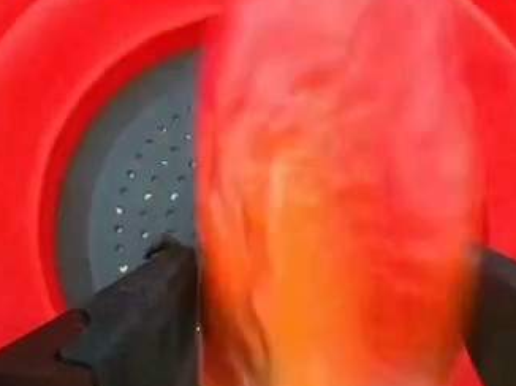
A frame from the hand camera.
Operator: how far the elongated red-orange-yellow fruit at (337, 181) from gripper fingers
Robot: 2.1 centimeters.
